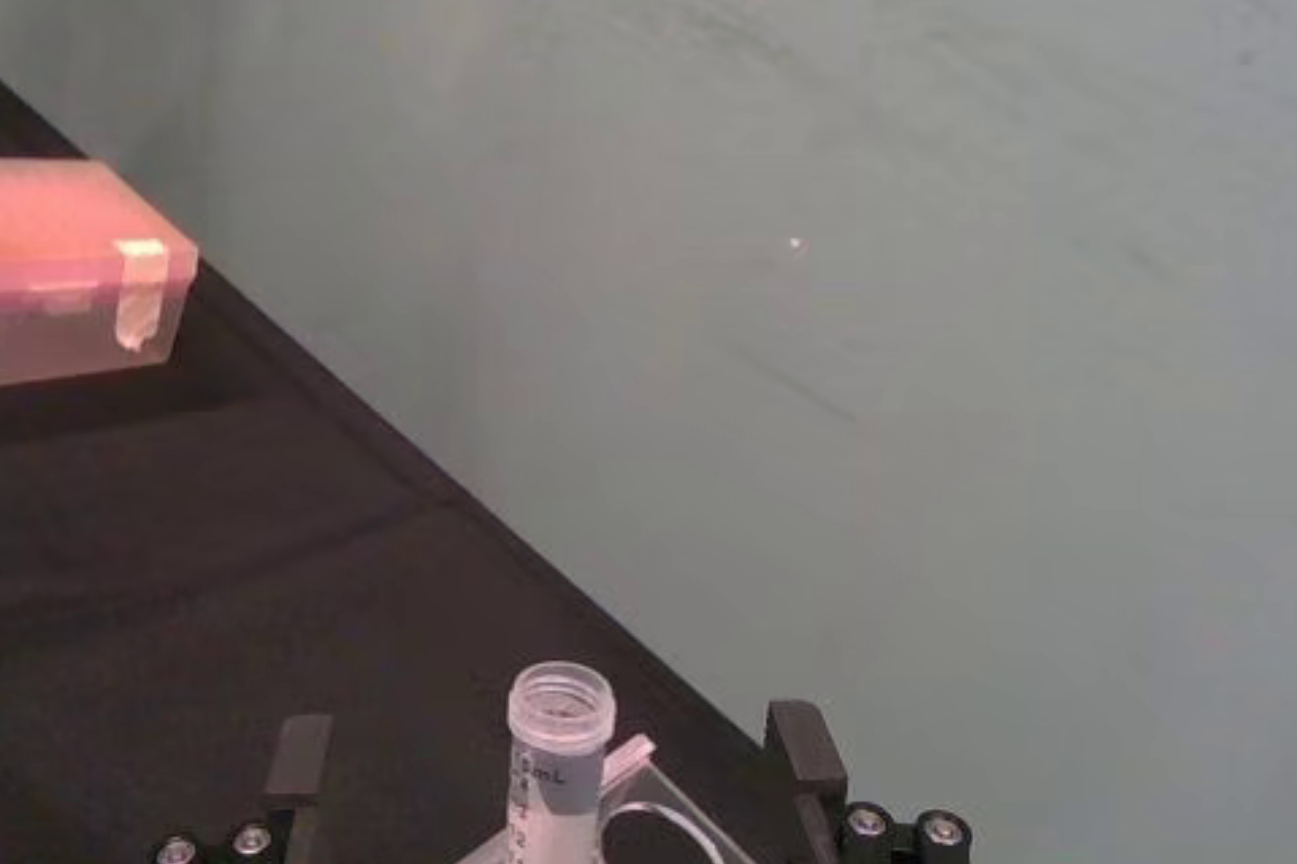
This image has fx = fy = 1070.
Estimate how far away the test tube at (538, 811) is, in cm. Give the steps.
Actual size ~ 1.6 cm
Opposite edges: (506, 810), (595, 813)
Size in pixels = sqrt((595 - 506)**2 + (813 - 810)**2) = 89 px
Distance = focal length * actual size / size in pixels = 1070 * 1.6 / 89 = 19.2 cm
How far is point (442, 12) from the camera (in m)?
0.851
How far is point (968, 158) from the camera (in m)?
0.628
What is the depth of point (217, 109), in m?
1.039
